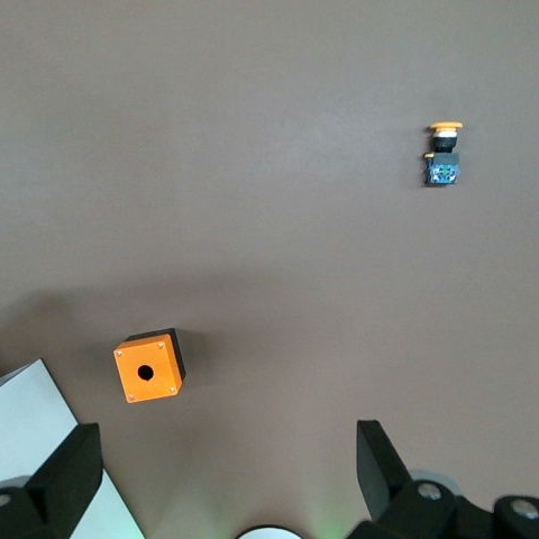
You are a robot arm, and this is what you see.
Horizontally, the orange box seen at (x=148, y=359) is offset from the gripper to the left.
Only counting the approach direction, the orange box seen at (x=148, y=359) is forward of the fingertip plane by 0.409 meters.
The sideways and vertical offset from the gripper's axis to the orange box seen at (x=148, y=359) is 0.131 meters left and 0.107 meters down.
